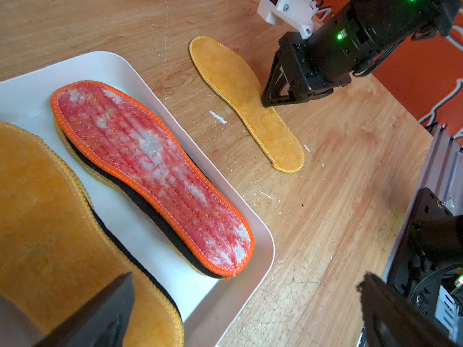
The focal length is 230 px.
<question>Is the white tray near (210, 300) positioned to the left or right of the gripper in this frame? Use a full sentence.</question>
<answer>For alignment with the white tray near (210, 300), the direction of travel is left.</answer>
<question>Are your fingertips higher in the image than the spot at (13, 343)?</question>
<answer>Yes.</answer>
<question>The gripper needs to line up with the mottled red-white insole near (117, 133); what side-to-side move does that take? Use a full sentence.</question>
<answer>To line the gripper up with the mottled red-white insole near (117, 133), it needs to move 121 millimeters left.</answer>
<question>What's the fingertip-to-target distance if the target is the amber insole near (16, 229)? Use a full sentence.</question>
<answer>From the fingertips, the distance to the amber insole near (16, 229) comes to 171 millimeters.</answer>
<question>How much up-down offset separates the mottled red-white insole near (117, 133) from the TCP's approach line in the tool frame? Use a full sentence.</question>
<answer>The vertical component of the mottled red-white insole near (117, 133)'s offset from the gripper axis, in the wrist image, is 8 millimeters up.</answer>
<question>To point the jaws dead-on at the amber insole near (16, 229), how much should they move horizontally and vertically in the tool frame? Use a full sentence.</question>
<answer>The in-plane displacement from the gripper axis to the amber insole near (16, 229) amounts to 159 millimeters left and 26 millimeters down.</answer>
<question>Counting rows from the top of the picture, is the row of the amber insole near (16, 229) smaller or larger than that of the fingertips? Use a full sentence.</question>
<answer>The row number is smaller for the amber insole near (16, 229).</answer>
